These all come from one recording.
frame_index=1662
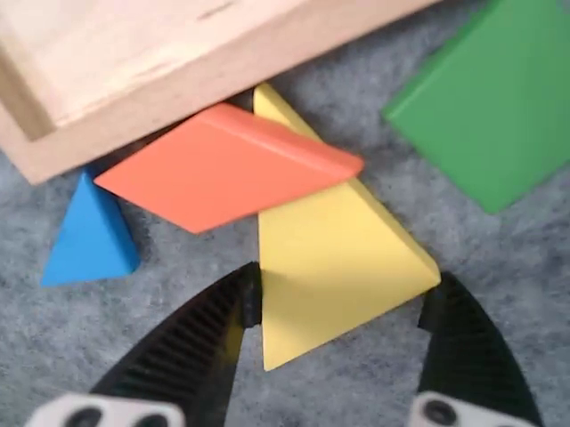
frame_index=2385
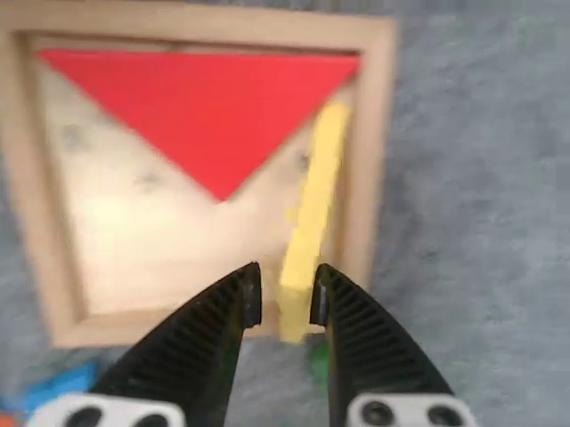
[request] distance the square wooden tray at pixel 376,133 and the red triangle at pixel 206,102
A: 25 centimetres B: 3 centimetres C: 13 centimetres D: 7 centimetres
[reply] D
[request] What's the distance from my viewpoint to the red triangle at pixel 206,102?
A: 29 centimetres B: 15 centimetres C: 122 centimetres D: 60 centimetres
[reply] B
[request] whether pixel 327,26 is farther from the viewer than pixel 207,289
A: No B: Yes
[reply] B
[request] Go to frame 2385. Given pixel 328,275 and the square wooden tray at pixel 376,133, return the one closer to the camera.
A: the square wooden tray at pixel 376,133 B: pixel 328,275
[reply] B
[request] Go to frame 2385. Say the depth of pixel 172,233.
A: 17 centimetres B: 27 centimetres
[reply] A
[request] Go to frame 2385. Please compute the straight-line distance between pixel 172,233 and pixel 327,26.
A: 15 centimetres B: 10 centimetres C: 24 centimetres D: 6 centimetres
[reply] B
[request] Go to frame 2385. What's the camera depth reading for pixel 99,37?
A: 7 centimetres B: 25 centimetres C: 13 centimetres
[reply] C
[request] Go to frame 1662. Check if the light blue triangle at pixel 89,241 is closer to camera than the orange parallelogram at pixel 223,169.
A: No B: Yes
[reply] A
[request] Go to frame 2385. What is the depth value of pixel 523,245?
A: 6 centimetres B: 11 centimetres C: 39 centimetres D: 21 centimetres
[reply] D
